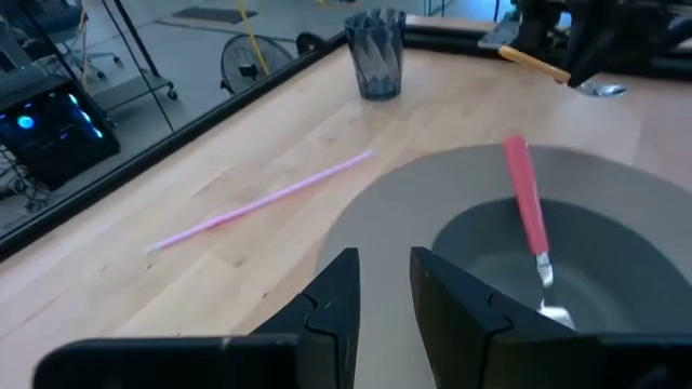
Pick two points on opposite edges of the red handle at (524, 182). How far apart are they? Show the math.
Physical span ≈ 9.2 cm
Opposite edges: (512, 136), (542, 252)
Span in the image = √((542 − 512)² + (252 − 136)²) = 120 px
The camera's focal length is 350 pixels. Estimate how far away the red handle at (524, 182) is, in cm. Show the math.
Depth = focal length × physical span / span in the image = 350 × 9.2 / 120 = 26.8 cm
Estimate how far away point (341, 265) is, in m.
0.092
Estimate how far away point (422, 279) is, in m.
0.090
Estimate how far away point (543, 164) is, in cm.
38.8
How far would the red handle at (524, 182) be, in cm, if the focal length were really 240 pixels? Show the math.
Depth = focal length × physical span / span in the image = 240 × 9.2 / 120 = 18.4 cm
